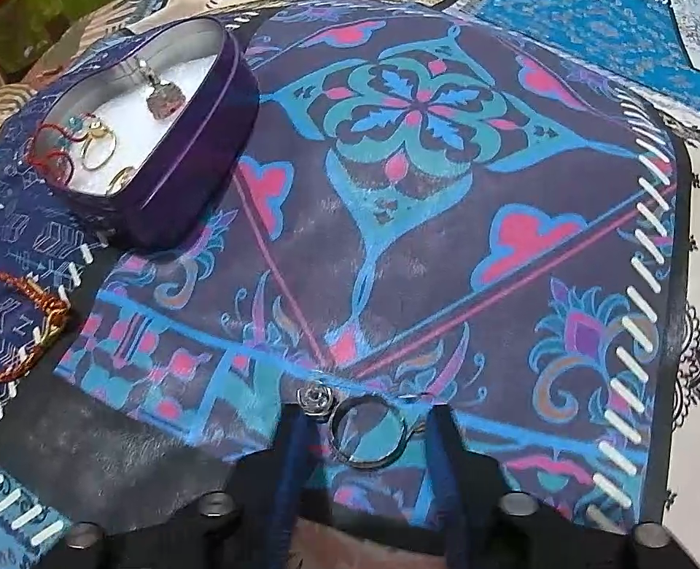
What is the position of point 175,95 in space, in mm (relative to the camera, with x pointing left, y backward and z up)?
(69, -157, 75)

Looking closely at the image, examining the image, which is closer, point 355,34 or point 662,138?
point 662,138

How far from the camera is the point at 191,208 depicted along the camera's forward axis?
0.154 meters

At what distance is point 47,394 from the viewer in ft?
0.415

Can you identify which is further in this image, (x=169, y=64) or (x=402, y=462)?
(x=169, y=64)

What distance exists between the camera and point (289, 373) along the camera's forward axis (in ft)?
0.434

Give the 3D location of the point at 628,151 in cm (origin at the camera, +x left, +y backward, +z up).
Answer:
(-10.0, -13.6, 5.0)

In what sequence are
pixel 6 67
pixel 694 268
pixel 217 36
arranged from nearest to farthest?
pixel 694 268 < pixel 217 36 < pixel 6 67

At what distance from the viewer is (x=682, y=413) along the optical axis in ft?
0.354

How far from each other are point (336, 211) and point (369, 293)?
29 mm

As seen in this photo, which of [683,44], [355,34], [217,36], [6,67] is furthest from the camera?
[6,67]

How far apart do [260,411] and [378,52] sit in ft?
0.491

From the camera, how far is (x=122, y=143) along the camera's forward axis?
160mm

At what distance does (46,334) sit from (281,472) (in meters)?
0.115

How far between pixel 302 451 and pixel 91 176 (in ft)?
0.448

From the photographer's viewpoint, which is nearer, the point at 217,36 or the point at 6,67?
the point at 217,36

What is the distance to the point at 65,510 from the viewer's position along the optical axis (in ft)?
0.347

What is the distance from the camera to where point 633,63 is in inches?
11.30

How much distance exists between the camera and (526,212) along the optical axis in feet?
0.441

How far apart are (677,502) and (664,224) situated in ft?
0.301

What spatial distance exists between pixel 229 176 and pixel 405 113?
0.070 m

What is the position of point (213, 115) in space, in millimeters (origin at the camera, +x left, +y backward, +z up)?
(49, -148, 61)

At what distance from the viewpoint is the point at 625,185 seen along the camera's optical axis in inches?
5.19
